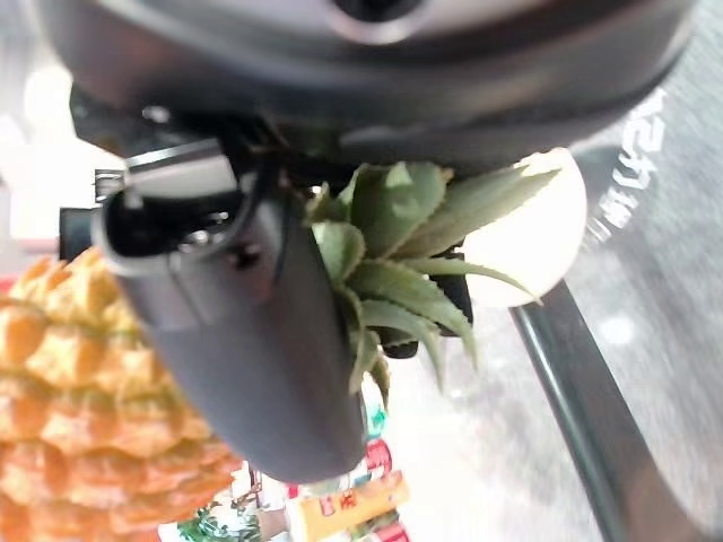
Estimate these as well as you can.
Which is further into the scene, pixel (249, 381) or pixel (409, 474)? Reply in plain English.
Of pixel (249, 381) and pixel (409, 474), the one sitting further away is pixel (409, 474).
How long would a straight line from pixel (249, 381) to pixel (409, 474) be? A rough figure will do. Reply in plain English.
The distance separating pixel (249, 381) and pixel (409, 474) is roughly 28 in.
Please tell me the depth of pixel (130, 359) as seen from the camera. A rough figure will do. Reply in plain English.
The depth of pixel (130, 359) is 4 in.
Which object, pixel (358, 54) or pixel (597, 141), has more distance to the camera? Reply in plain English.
Of pixel (358, 54) and pixel (597, 141), the one farther from the camera is pixel (597, 141).
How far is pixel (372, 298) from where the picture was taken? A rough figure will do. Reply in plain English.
Looking through the camera, pixel (372, 298) is about 4 in away.
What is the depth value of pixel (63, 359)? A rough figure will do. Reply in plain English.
Measured from the camera, pixel (63, 359) is 4 in away.
